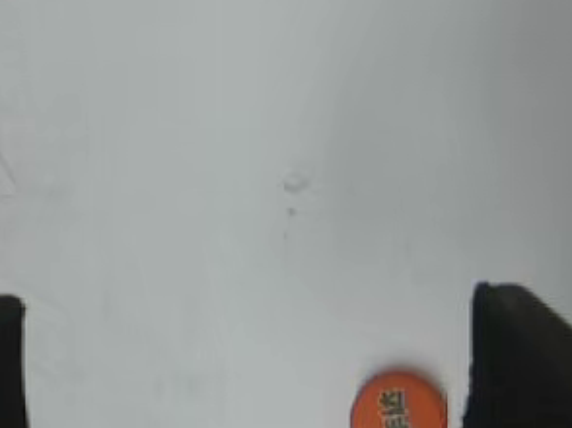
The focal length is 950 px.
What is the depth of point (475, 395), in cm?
11.4
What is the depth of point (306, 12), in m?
0.308
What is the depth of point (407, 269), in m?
0.296
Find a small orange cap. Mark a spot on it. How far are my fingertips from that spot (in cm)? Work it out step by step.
Where the fingertips would meet: pixel (248, 365), depth ≈ 12.1 cm
Small orange cap: pixel (397, 423), depth ≈ 28.0 cm
Forward = object depth − fingertip depth = 28.0 − 12.1 = 15.9 cm
Right of the fingertips ≈ 4.2 cm
Down from the fingertips ≈ 5.0 cm
Total distance = √(forward² + right² + down²) = √(15.9² + 4.2² + 5.0²) = 17.2 cm
